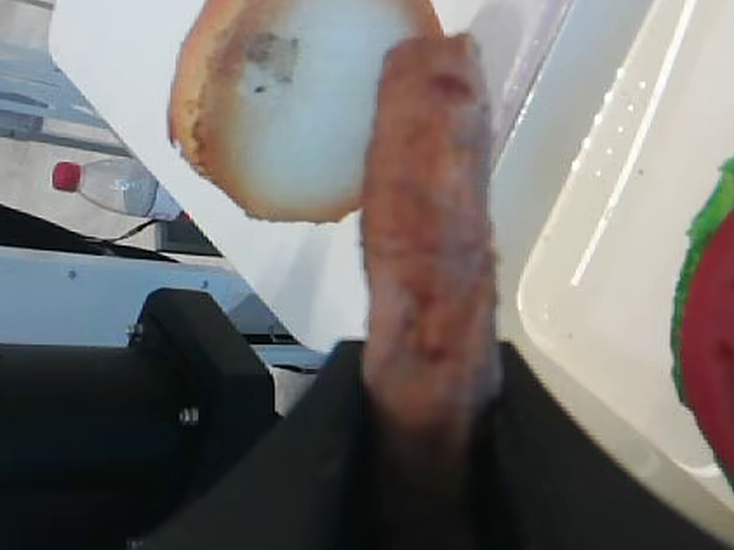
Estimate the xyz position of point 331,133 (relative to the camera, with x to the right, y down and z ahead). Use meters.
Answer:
(-0.012, -0.047, 0.281)

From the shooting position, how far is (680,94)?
0.777 feet

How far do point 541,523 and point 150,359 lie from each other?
375 millimetres

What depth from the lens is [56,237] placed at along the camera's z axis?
106.2 centimetres

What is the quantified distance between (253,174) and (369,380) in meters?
0.18

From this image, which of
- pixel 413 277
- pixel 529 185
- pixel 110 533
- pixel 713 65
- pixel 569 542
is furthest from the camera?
pixel 110 533

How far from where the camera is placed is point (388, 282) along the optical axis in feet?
0.32

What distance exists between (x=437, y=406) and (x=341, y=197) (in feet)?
0.68

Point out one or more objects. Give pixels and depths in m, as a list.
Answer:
- brown meat patty [428, 206]: 0.096 m

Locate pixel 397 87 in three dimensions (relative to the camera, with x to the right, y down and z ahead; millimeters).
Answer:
(4, -24, 106)

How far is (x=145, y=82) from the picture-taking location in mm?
516

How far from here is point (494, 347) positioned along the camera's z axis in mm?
101

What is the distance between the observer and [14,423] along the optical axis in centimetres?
36.6

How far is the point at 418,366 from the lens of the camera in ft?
0.32

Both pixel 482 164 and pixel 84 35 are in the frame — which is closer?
pixel 482 164

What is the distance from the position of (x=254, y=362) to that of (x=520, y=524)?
1.154 feet

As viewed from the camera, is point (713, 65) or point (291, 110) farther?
point (291, 110)

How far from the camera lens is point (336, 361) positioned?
111 millimetres
